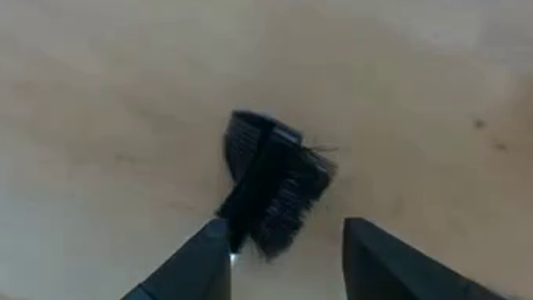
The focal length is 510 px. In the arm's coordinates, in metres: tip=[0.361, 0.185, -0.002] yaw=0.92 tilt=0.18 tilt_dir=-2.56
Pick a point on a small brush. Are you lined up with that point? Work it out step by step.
Small brush: at (279, 171)
Where the gripper would land: (297, 239)
Error right in the picture ≈ -0.004 m
Error up in the picture ≈ 0.016 m
Picture right, in the arm's axes = (cos(yaw), sin(yaw)) = (cos(0.92), sin(0.92)) = (0.606, 0.796)
Picture up, in the arm's axes = (-sin(yaw), cos(yaw)) = (-0.796, 0.606)
Move = error right × picture right + error up × picture up = -0.004 × (0.606, 0.796) + 0.016 × (-0.796, 0.606) = (-0.015, 0.007) m
Goal = tip + move = (0.361, 0.185) + (-0.015, 0.007) = (0.346, 0.192) m
Length of the move = √((-0.015)² + 0.007²) = 0.017 m
Lined up (within 0.02 m)? 0.017 < 0.02, so yes
